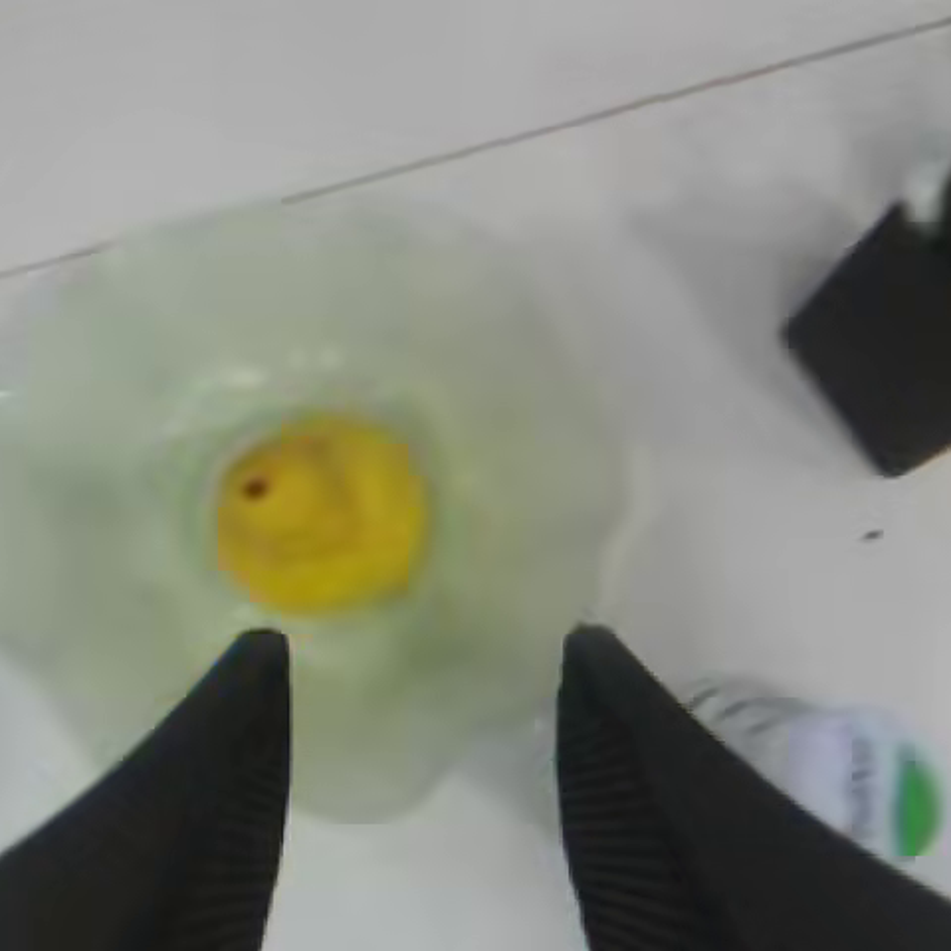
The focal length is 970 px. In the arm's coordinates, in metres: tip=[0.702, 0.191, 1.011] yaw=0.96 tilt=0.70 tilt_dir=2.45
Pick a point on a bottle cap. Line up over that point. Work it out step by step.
Bottle cap: at (854, 783)
Spot straight below the gripper: (377, 749)
Gap right in the picture: about 0.087 m
Gap up in the picture: about -0.009 m
Picture right, in the arm's axes = (cos(yaw), sin(yaw)) = (cos(0.96), sin(0.96)) = (0.574, 0.819)
Picture up, in the arm's axes = (-sin(yaw), cos(yaw)) = (-0.819, 0.574)
Move = gap right * picture right + gap up * picture up = 0.087 * (0.574, 0.819) + (-0.009) * (-0.819, 0.574) = (0.057, 0.066) m
Goal = tip + move = (0.702, 0.191) + (0.057, 0.066) = (0.759, 0.257) m
Distance to move = sqrt(0.057^2 + 0.066^2) = 0.087 m
Lined up before the move (within 0.02 m)? 0.087 >= 0.02, so no
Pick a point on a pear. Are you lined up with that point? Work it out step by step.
Pear: at (319, 516)
Spot straight below the gripper: (377, 749)
Gap right in the picture: about -0.020 m
Gap up in the picture: about 0.065 m
Picture right, in the arm's axes = (cos(yaw), sin(yaw)) = (cos(0.96), sin(0.96)) = (0.574, 0.819)
Picture up, in the arm's axes = (-sin(yaw), cos(yaw)) = (-0.819, 0.574)
Move = gap right * picture right + gap up * picture up = -0.020 * (0.574, 0.819) + 0.065 * (-0.819, 0.574) = (-0.065, 0.021) m
Goal = tip + move = (0.702, 0.191) + (-0.065, 0.021) = (0.637, 0.212) m
Distance to move = sqrt((-0.065)^2 + 0.021^2) = 0.068 m
Lined up (within 0.02 m)? 0.068 >= 0.02, so no
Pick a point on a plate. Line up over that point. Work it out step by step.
Plate: at (74, 397)
Spot straight below the gripper: (377, 749)
Gap right in the picture: about -0.107 m
Gap up in the picture: about 0.117 m
Picture right, in the arm's axes = (cos(yaw), sin(yaw)) = (cos(0.96), sin(0.96)) = (0.574, 0.819)
Picture up, in the arm's axes = (-sin(yaw), cos(yaw)) = (-0.819, 0.574)
Move = gap right * picture right + gap up * picture up = -0.107 * (0.574, 0.819) + 0.117 * (-0.819, 0.574) = (-0.157, -0.020) m
Goal = tip + move = (0.702, 0.191) + (-0.157, -0.020) = (0.545, 0.171) m
Distance to move = sqrt((-0.157)^2 + (-0.020)^2) = 0.158 m
Lined up before the move (within 0.02 m)? 0.158 >= 0.02, so no
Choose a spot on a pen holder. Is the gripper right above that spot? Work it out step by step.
Pen holder: at (924, 357)
Spot straight below the gripper: (377, 749)
Gap right in the picture: about 0.183 m
Gap up in the picture: about 0.128 m
Picture right, in the arm's axes = (cos(yaw), sin(yaw)) = (cos(0.96), sin(0.96)) = (0.574, 0.819)
Picture up, in the arm's axes = (-sin(yaw), cos(yaw)) = (-0.819, 0.574)
Move = gap right * picture right + gap up * picture up = 0.183 * (0.574, 0.819) + 0.128 * (-0.819, 0.574) = (0.000, 0.223) m
Goal = tip + move = (0.702, 0.191) + (0.000, 0.223) = (0.702, 0.414) m
Distance to move = sqrt(0.000^2 + 0.223^2) = 0.223 m
Lined up (within 0.02 m)? 0.223 >= 0.02, so no
